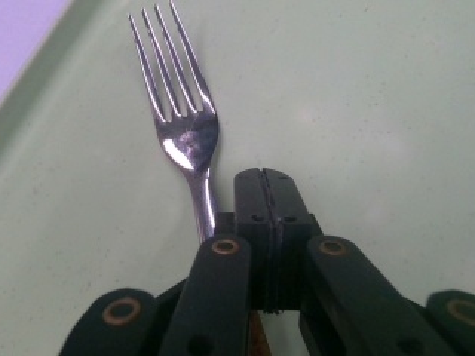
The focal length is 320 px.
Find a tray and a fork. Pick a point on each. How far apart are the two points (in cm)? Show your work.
Tray: pixel (376, 97), depth ~ 12.1 cm
Fork: pixel (186, 125), depth ~ 12.7 cm
Gap in the image plane ~ 7.3 cm
Depth gap = 12.7 - 12.1 = 0.6 cm
Straight-line distance = sqrt(gap in the image plane**2 + depth gap**2) = sqrt(7.3**2 + 0.6**2) = 7.3 cm
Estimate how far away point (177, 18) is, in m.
0.139
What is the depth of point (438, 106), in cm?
11.7
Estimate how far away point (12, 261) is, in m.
0.122
